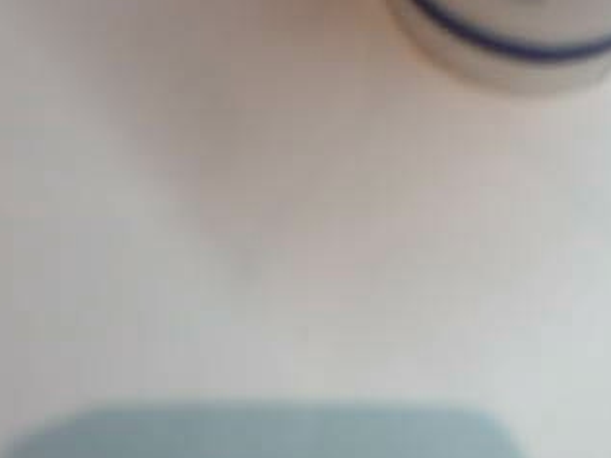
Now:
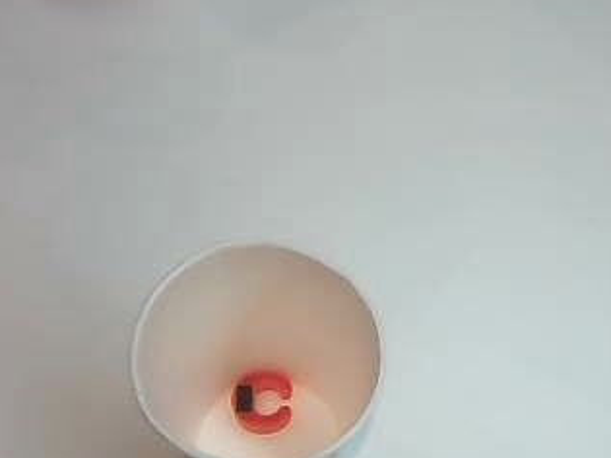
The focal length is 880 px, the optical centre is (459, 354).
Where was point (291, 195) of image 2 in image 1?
out of view
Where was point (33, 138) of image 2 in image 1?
out of view
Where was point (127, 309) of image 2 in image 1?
out of view
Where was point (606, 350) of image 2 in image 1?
out of view
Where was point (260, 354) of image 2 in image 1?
out of view
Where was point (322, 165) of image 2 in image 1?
out of view
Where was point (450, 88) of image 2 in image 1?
out of view
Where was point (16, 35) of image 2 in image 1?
out of view
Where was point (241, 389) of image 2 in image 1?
out of view
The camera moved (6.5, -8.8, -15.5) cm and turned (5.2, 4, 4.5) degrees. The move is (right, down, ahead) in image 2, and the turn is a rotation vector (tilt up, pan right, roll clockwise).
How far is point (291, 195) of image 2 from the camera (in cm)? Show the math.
Same point in image 1: out of view, so can't triangulate
Estimated depth ≈ 38.0 cm
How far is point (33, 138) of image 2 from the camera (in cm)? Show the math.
Same point in image 1: out of view, so can't triangulate
Estimated depth ≈ 37.1 cm
